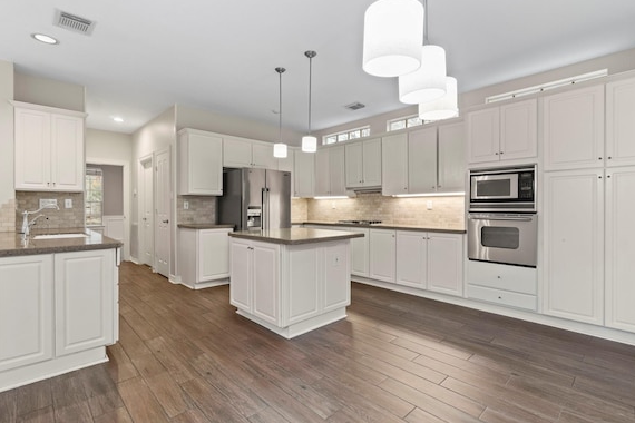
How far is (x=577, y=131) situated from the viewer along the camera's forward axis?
299cm

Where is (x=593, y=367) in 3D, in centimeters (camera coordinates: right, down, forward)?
(210, 119, 235)

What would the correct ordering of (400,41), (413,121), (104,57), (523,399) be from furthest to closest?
(413,121) > (104,57) > (523,399) > (400,41)

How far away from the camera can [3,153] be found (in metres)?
3.56

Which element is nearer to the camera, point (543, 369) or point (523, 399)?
point (523, 399)

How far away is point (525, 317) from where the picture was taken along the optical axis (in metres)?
3.37

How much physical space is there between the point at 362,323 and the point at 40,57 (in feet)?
14.7

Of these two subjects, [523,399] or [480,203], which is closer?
[523,399]

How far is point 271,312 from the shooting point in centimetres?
301

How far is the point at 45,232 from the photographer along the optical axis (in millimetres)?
3742

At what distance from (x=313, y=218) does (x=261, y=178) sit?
1989mm

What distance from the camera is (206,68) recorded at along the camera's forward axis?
379 centimetres

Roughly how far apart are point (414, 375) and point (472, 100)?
3693 millimetres

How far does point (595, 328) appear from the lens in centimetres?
294

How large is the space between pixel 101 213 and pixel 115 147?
2336 millimetres

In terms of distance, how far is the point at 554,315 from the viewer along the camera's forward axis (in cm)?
313

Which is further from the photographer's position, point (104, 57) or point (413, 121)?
point (413, 121)

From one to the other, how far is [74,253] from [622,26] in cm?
488

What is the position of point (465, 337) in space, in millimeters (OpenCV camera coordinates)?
(1385, 1184, 2922)

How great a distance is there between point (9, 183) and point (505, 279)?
218 inches

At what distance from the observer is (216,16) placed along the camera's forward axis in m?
2.75

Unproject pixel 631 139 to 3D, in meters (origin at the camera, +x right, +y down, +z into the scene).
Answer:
(2.75, -0.63, 2.71)

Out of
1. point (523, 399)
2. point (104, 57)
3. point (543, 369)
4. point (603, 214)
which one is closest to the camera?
point (523, 399)
